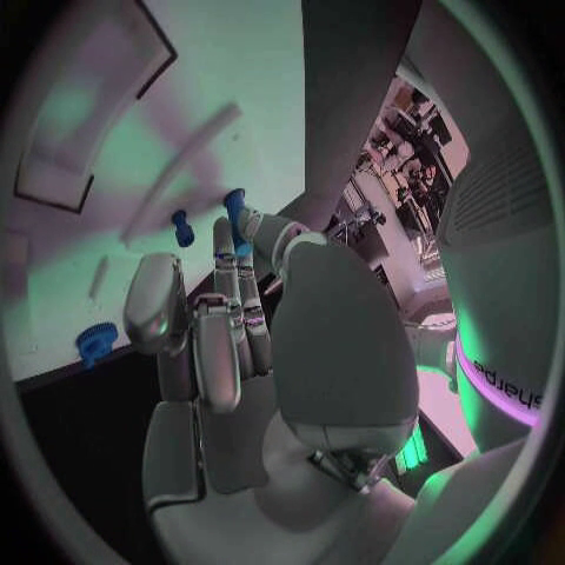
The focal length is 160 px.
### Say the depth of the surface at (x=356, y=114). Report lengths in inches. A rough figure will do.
Its depth is about 5 in.

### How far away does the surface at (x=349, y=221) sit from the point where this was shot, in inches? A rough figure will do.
Roughly 51 in from the viewpoint.

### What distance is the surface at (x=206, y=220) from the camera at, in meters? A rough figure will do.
Maybe 0.13 m.

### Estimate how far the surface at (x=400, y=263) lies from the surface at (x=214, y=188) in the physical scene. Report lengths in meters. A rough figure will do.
About 3.33 m.

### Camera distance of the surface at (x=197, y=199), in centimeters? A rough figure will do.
10 cm from the camera.

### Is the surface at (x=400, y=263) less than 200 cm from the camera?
No.

